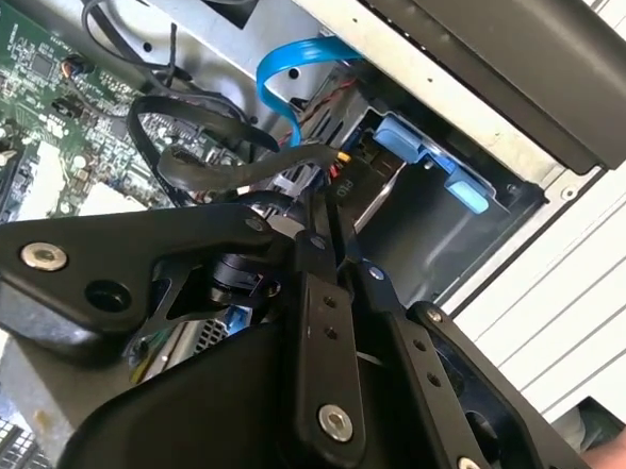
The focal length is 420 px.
1. Which is closest to the camera between pixel (38, 65) and pixel (318, 123)?
a. pixel (318, 123)
b. pixel (38, 65)
a.
2. How far is pixel (183, 212) from where the picture was taken?
a. 7 in
b. 4 in
b.
3. nearer the camera? pixel (114, 82) or pixel (164, 260)
a. pixel (114, 82)
b. pixel (164, 260)
b.
